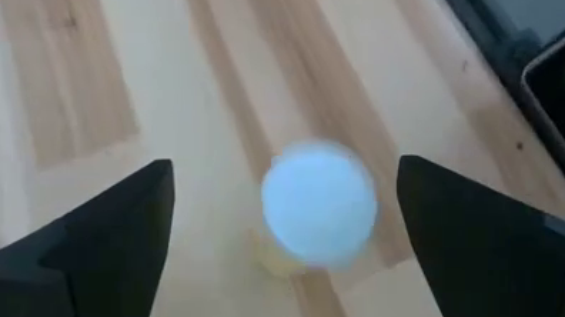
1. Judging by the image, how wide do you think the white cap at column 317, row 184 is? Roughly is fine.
around 3 cm
